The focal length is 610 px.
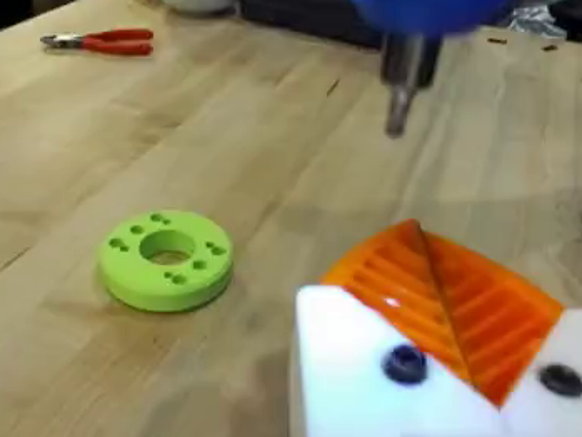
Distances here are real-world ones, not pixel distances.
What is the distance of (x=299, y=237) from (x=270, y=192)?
0.064 metres

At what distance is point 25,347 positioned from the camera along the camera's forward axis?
13.89 inches

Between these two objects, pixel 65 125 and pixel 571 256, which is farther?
pixel 65 125

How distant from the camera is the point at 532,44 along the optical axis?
87.3cm

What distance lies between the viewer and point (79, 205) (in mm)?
470

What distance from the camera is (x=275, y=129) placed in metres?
0.602

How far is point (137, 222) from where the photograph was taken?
0.425 meters

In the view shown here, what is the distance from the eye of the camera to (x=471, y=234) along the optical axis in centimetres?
48.7

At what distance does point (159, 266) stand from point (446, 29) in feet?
1.011

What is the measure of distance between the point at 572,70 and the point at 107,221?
0.638m

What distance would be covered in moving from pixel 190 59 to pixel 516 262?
45.2 centimetres

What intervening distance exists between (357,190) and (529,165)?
18.3cm

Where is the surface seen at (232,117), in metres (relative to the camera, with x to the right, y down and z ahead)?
(-0.060, -0.102, 0.614)

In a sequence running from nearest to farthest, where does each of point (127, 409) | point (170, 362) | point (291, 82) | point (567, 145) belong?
1. point (127, 409)
2. point (170, 362)
3. point (567, 145)
4. point (291, 82)

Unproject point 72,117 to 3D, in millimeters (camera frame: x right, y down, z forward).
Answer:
(-213, -98, 585)

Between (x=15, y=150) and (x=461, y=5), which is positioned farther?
(x=15, y=150)

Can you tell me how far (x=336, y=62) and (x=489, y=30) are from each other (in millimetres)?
295

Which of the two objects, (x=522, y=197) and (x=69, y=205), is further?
(x=522, y=197)

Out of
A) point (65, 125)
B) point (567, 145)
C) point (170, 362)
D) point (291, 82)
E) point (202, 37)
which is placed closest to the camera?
point (170, 362)

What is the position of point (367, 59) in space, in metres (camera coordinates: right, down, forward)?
(0.096, -0.201, 0.772)

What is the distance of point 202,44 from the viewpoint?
2.527 feet

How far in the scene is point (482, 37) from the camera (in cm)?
87.6

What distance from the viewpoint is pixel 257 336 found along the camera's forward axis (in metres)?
0.378
